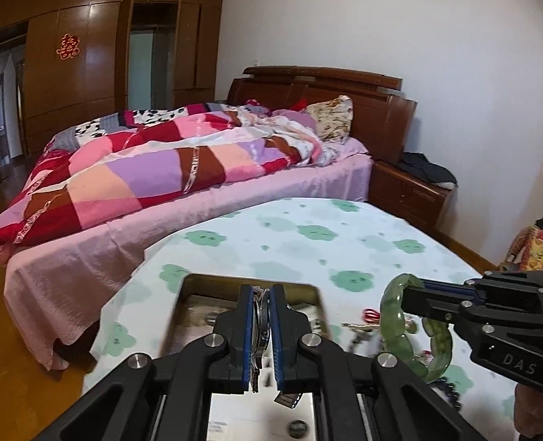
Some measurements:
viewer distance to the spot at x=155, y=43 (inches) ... 109
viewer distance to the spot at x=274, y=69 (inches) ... 85
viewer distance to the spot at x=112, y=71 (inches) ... 83
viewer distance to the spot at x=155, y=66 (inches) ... 116
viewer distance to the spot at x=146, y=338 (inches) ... 8
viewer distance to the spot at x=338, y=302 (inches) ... 12
